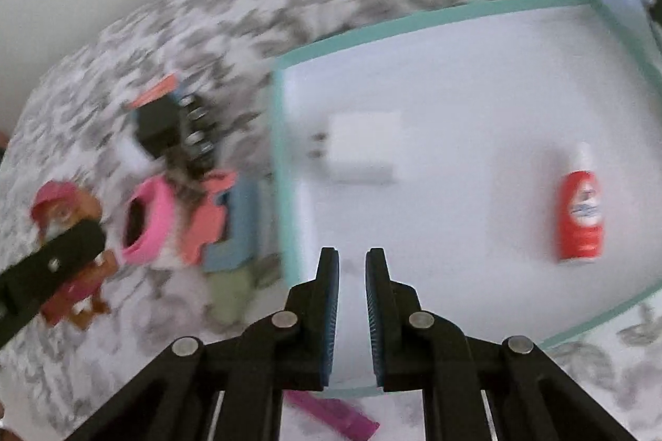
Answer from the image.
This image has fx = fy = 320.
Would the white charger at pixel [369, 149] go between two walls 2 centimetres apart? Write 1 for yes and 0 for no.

0

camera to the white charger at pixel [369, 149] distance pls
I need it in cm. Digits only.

18.7

